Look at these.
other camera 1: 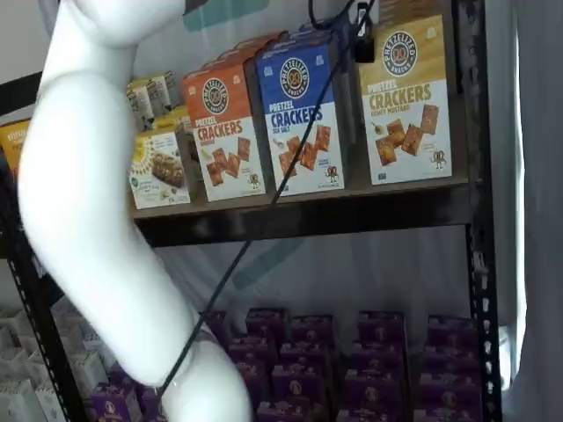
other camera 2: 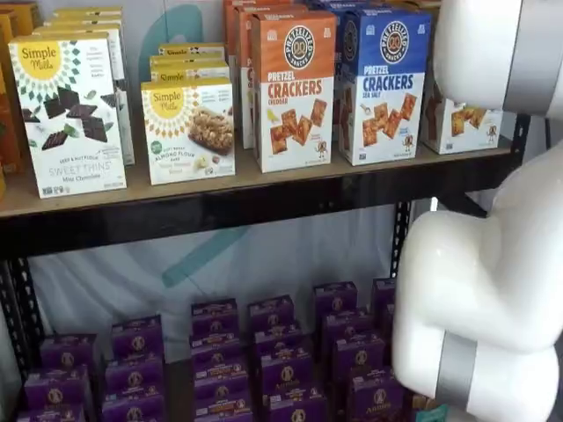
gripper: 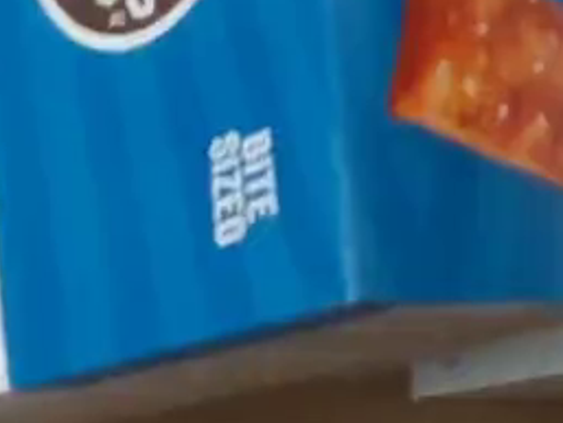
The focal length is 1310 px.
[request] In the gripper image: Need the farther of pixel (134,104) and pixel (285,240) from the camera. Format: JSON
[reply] {"result": "pixel (134,104)"}
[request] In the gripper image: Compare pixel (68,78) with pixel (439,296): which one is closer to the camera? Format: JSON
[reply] {"result": "pixel (439,296)"}
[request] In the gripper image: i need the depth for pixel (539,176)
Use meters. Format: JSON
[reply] {"result_m": 0.16}
